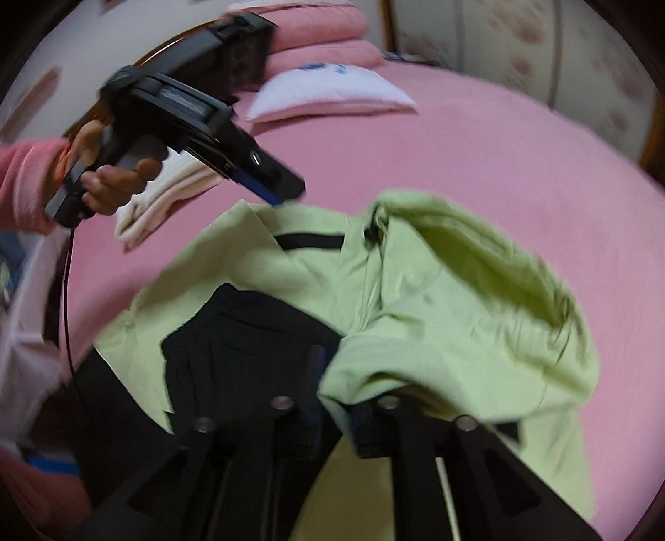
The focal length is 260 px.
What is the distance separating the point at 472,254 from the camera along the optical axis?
0.23 meters

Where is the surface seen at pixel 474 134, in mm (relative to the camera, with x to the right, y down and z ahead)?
(298, -321, 407)

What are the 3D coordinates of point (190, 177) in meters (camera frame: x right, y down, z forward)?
(-0.261, -0.199, 0.383)

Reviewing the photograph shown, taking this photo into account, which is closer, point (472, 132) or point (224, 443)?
point (224, 443)

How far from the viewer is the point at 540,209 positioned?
274mm

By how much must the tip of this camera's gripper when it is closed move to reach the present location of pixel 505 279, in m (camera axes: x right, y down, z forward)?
(0.177, -0.043, 0.091)

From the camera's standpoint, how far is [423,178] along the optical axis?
34.1 cm

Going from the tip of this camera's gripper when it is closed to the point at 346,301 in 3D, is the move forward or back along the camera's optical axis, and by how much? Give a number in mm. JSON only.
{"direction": "forward", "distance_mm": 112}

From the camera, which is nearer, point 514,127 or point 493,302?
point 493,302

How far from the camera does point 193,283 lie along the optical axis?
0.966 ft

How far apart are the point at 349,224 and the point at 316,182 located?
0.415 feet

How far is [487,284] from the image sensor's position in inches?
8.91

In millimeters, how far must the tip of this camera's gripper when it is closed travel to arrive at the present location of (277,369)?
103

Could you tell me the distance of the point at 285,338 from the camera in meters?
0.22

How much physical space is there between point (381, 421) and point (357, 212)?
0.930 ft

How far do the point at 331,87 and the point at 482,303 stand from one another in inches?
22.95

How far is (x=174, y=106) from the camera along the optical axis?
127 mm

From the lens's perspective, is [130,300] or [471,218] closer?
[471,218]

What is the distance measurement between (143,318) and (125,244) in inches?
10.33

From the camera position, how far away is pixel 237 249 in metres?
0.30

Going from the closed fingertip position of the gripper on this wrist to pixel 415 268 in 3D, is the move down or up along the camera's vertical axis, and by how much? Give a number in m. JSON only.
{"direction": "up", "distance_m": 0.053}

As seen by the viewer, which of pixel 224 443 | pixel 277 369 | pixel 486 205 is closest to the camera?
pixel 224 443

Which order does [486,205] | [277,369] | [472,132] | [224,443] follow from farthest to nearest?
[472,132]
[486,205]
[277,369]
[224,443]

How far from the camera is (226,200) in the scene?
0.40 meters

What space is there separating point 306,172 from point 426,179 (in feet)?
0.65

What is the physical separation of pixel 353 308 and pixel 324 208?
0.15 meters

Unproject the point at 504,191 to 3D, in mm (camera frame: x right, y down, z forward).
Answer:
(261, -145, 303)
